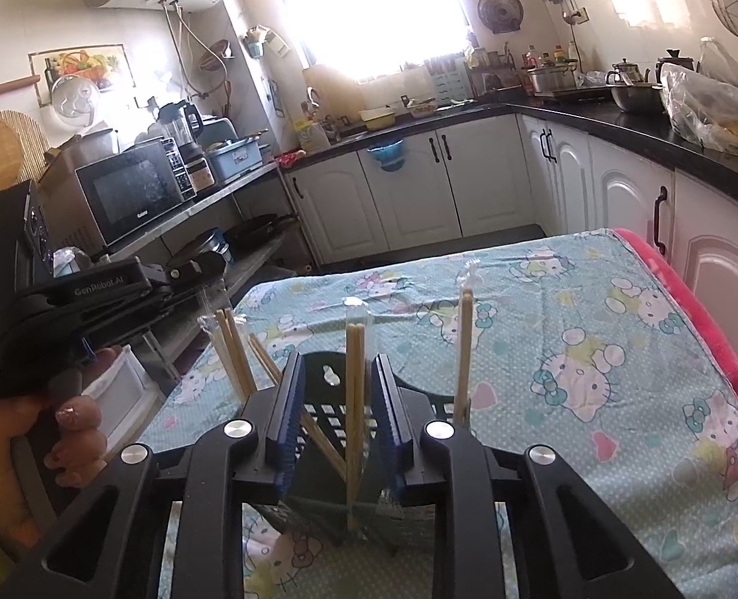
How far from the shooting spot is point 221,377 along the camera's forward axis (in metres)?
0.505

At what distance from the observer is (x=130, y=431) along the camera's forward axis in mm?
768

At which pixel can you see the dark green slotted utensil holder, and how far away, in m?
(335, 419), 0.241 m

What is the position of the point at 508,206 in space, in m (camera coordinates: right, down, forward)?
(0.722, -0.462, 1.607)

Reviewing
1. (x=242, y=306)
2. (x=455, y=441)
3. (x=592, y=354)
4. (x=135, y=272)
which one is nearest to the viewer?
(x=455, y=441)

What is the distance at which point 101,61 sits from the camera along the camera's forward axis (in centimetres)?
93.0

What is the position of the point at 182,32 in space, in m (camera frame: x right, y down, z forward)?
(-1.005, -1.488, 1.253)

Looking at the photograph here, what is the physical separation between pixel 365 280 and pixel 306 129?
5.619ft

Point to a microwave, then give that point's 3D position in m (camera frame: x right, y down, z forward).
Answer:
(134, 193), at (-0.738, -0.332, 0.864)

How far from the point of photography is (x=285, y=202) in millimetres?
1796

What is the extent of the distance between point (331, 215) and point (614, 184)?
145.4 centimetres

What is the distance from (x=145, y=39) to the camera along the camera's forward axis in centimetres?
115.2

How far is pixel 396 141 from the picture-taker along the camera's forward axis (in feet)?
4.997

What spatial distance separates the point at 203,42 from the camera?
1.490 metres

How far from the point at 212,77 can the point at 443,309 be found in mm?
2023

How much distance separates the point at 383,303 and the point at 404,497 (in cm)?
48.0

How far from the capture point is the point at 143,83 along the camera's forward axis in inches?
47.13

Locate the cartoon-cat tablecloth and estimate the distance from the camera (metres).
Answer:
(592,360), 0.313 metres

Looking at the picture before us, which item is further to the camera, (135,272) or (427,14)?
(427,14)

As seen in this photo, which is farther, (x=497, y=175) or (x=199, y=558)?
(x=497, y=175)
